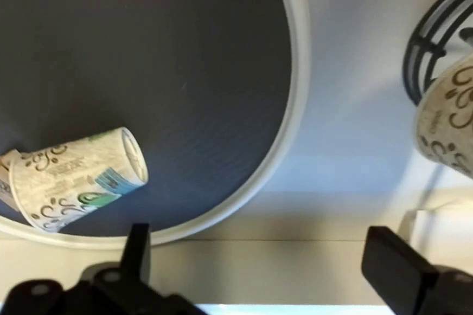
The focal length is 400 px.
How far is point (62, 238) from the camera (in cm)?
51.6
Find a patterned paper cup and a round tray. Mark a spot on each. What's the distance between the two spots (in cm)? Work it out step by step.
Patterned paper cup: pixel (73, 177), depth ≈ 36.9 cm
Round tray: pixel (184, 71), depth ≈ 36.5 cm
Difference in the image plane ≈ 14.2 cm
Depth difference = 36.9 − 36.5 = 0.4 cm
Total distance = √(difference in the image plane² + depth difference²) = √(14.2² + 0.4²) = 14.2 cm
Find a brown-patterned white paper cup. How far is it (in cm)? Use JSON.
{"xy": [471, 110], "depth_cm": 23.4}
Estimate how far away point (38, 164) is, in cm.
37.7
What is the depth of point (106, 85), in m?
0.378
